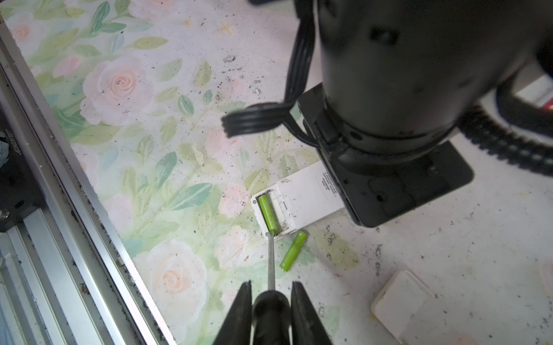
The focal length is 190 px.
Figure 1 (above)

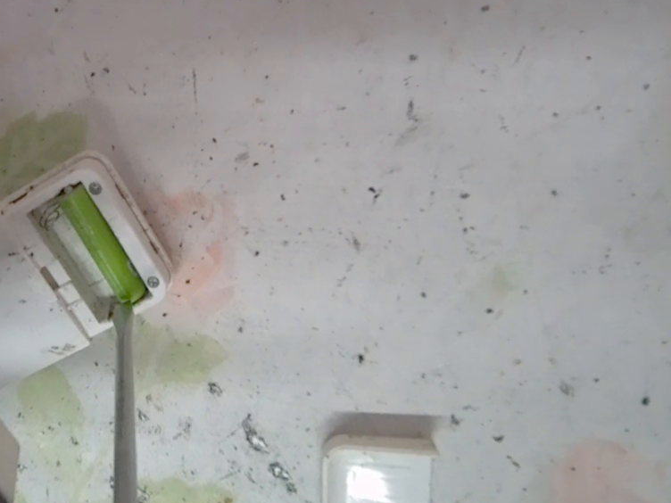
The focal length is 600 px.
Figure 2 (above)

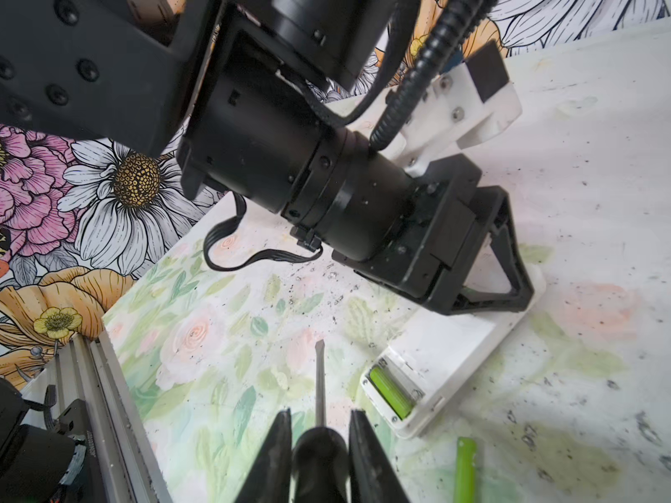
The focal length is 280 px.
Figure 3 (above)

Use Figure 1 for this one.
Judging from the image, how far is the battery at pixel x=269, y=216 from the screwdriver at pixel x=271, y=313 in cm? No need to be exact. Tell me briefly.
Roughly 13 centimeters in a straight line.
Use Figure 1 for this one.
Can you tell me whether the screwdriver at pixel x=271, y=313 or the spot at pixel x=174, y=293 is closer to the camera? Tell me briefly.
The screwdriver at pixel x=271, y=313, by the look of it.
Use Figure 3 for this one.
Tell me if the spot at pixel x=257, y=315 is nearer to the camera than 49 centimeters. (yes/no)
Yes
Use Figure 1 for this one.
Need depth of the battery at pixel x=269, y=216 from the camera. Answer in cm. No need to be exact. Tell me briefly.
Depth: 20 centimeters.
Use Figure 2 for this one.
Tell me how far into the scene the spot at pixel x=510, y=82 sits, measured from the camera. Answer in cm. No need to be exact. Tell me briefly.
21 centimeters or so.
